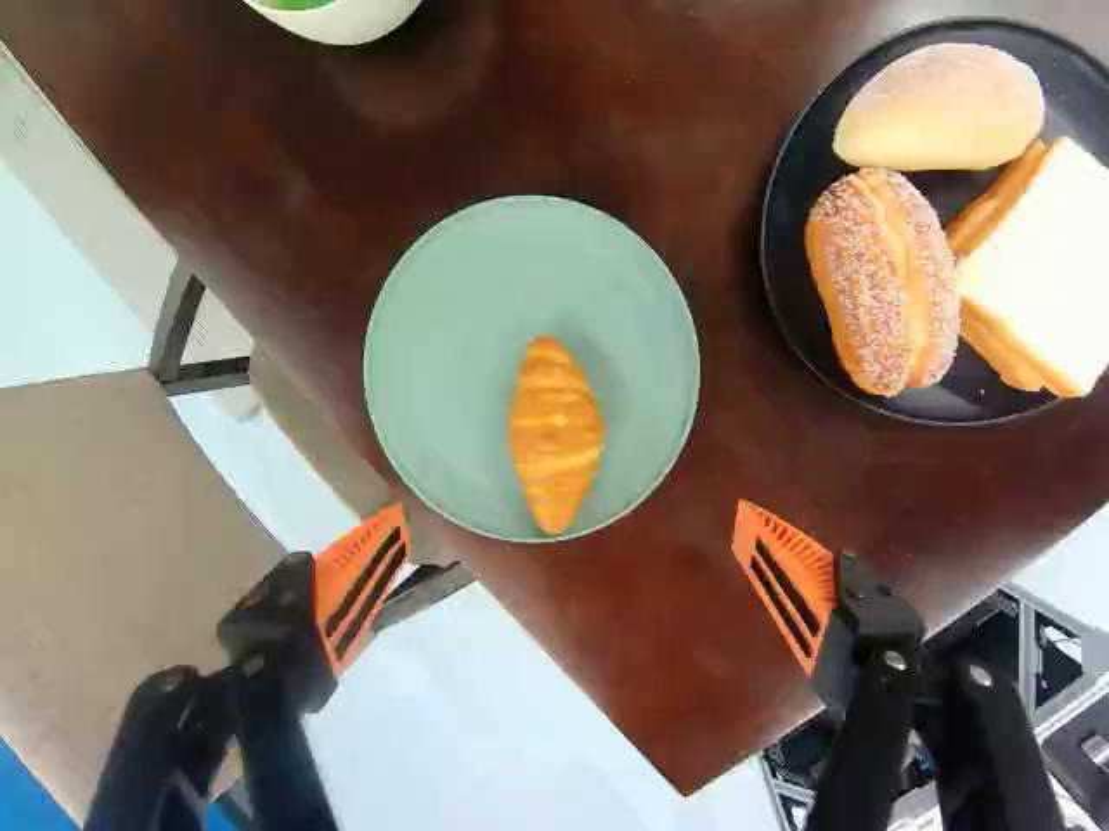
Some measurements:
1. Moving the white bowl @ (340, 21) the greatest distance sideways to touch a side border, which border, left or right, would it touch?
Right.
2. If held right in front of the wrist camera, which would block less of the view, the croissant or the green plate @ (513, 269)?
The croissant.
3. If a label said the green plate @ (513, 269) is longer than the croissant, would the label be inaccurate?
No.
